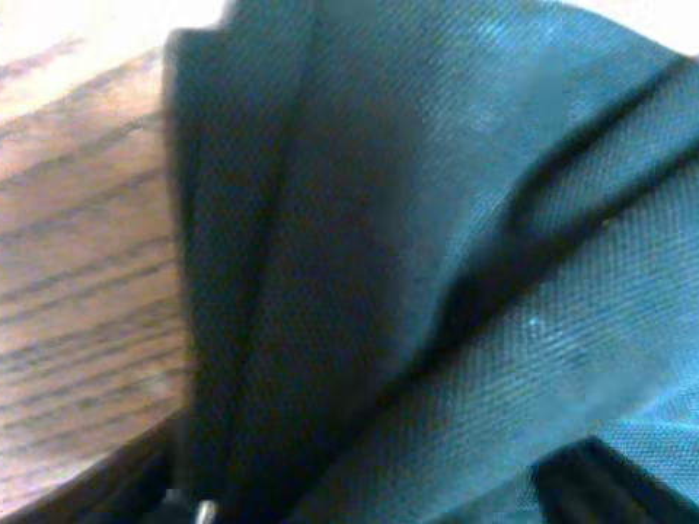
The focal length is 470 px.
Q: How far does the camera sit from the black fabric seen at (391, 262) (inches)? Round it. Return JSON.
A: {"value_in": 3}
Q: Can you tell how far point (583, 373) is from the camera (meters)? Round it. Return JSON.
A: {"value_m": 0.07}
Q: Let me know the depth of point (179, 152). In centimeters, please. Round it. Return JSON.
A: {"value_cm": 9}
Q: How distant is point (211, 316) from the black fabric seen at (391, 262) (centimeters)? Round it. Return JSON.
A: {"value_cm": 3}
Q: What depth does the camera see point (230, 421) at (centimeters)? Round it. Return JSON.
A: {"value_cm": 8}
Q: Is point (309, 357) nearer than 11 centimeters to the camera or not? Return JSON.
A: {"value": true}
